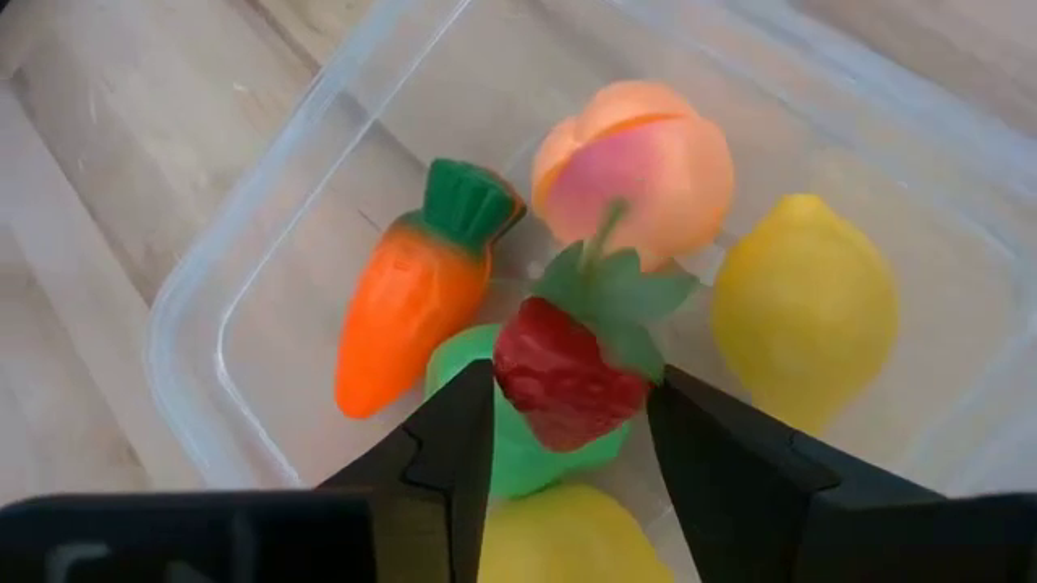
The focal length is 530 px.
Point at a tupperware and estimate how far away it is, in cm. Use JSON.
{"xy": [243, 284], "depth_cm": 22.8}
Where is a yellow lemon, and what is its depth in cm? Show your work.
Pixel: (806, 308)
Edge pixels: (736, 246), (871, 381)
Apparent size = √((871 - 736)² + (381 - 246)²) = 191 px
Actual size ≈ 4.6 cm
Distance from the camera = focal length × actual size / apparent size = 530 × 4.6 / 191 = 12.8 cm
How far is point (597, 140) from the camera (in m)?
0.13
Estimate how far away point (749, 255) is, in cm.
13.3
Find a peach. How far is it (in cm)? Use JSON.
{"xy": [635, 164], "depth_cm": 12.7}
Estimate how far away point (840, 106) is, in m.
0.17
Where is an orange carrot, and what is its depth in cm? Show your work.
Pixel: (405, 316)
Edge pixels: (347, 417), (487, 172)
Apparent size = √((487 - 347)² + (417 - 172)²) = 282 px
Actual size ≈ 8.9 cm
Distance from the camera = focal length × actual size / apparent size = 530 × 8.9 / 282 = 16.7 cm
